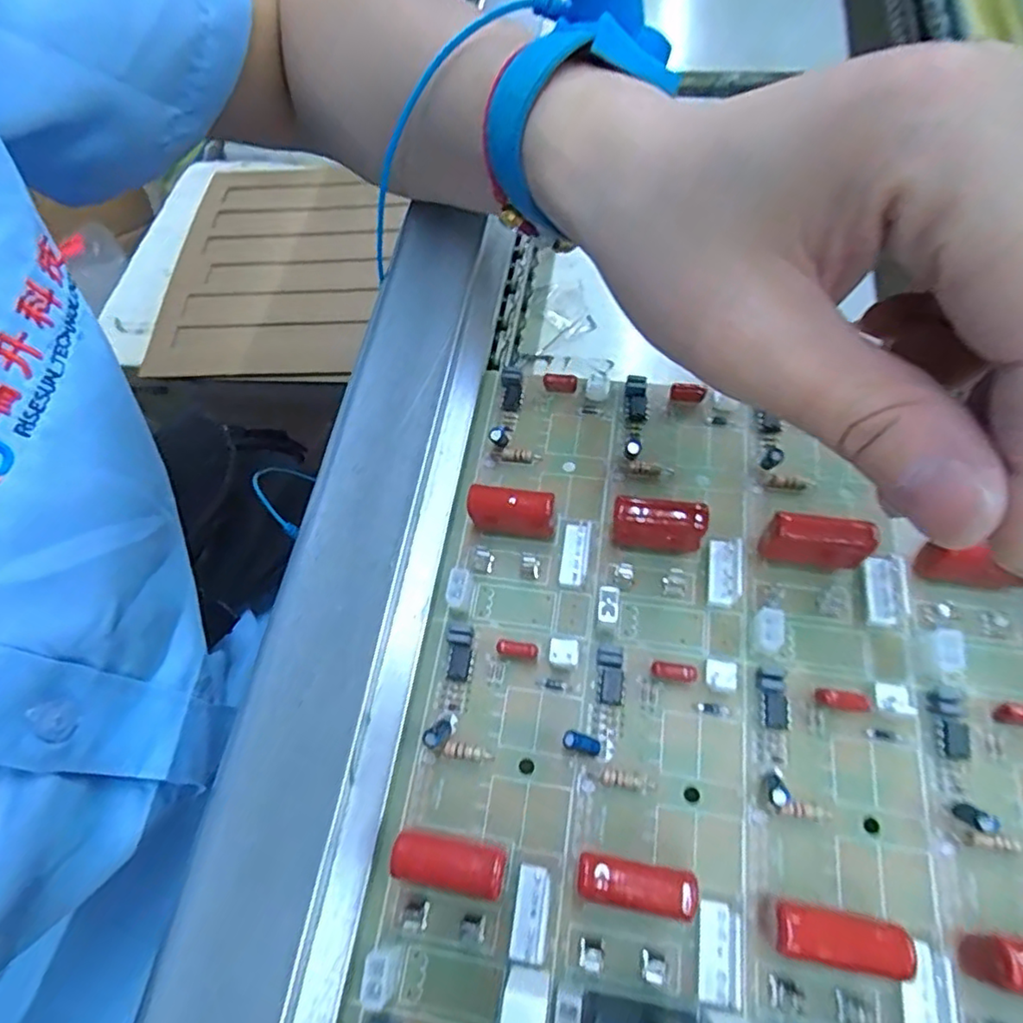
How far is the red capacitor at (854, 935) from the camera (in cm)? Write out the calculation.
Endpoints: (775, 925), (916, 957)
Actual size ≈ 3.3 cm
Size in the image = √((916 − 775)² + (957 − 925)²) = 145 px
Focal length ≈ 610 px
Depth = focal length × actual size ÷ size in the image = 610 × 3.3 ÷ 145 = 13.9 cm
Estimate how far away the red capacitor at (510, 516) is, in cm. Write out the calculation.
Endpoints: (465, 506), (555, 517)
Actual size ≈ 2.8 cm
Size in the image = √((555 − 465)² + (517 − 506)²) = 91 px
Depth = focal length × actual size ÷ size in the image = 610 × 2.8 ÷ 91 = 18.8 cm
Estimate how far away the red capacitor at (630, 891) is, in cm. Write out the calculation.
Endpoints: (577, 874), (698, 899)
Actual size ≈ 3.0 cm
Size in the image = √((698 − 577)² + (899 − 874)²) = 124 px
Depth = focal length × actual size ÷ size in the image = 610 × 3.0 ÷ 124 = 14.8 cm
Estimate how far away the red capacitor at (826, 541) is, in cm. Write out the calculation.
Endpoints: (761, 535), (875, 550)
Actual size ≈ 3.3 cm
Size in the image = √((875 − 761)² + (550 − 535)²) = 115 px
Depth = focal length × actual size ÷ size in the image = 610 × 3.3 ÷ 115 = 17.5 cm
